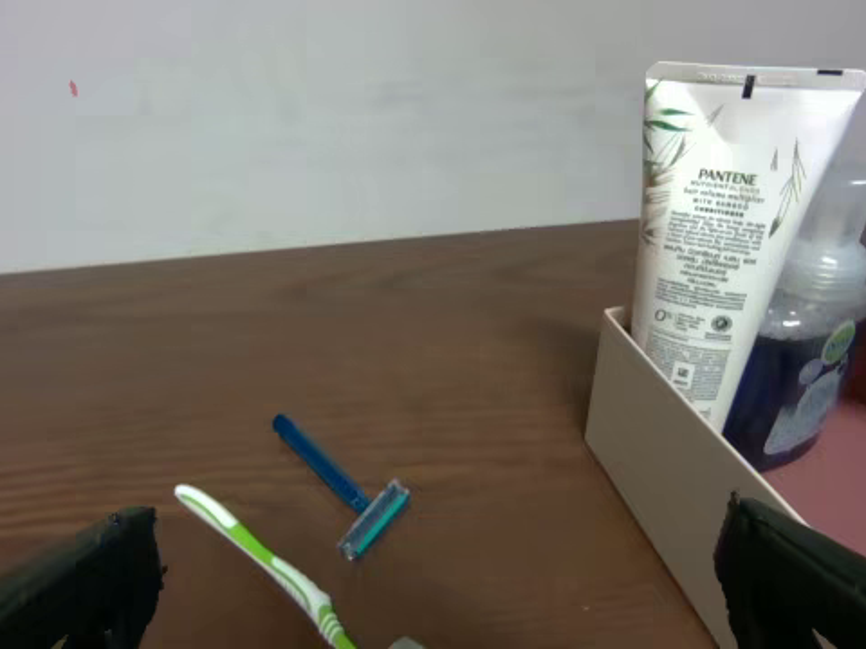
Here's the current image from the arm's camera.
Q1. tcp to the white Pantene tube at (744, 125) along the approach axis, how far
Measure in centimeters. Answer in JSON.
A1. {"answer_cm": 16.7}

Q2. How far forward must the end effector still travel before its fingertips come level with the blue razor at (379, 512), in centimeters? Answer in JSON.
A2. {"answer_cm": 15.8}

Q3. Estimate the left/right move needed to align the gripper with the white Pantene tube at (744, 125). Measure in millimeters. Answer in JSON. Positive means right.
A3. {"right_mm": 123}

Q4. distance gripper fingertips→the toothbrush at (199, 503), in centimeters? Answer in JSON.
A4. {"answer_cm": 25.1}

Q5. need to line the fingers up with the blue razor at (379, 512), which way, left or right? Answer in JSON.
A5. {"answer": "left"}

